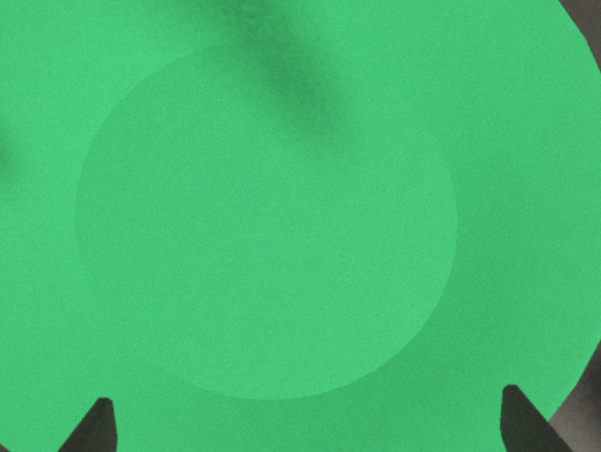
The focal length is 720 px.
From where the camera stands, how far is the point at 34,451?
0.653 feet

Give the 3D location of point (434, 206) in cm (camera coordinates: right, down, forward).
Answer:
(3.6, -0.5, 19.1)

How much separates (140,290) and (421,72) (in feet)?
0.31

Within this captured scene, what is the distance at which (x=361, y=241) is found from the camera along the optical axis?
194 millimetres

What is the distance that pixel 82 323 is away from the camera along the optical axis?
0.20m

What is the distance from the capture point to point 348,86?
18.0cm

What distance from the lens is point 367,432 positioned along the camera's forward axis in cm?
20.8

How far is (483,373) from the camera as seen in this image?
0.20 metres

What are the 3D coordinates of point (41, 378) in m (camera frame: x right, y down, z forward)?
(-0.071, 0.042, 0.198)

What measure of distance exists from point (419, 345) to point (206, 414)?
6.5cm

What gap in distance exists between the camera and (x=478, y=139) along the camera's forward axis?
18.1 centimetres

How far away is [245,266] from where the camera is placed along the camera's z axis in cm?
19.7

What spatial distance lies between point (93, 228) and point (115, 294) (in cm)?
2.0

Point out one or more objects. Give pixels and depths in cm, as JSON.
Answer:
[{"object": "plate", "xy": [274, 218], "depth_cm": 19.2}]

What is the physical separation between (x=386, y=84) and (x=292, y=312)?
0.223 ft

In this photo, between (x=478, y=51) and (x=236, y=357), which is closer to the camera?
(x=478, y=51)
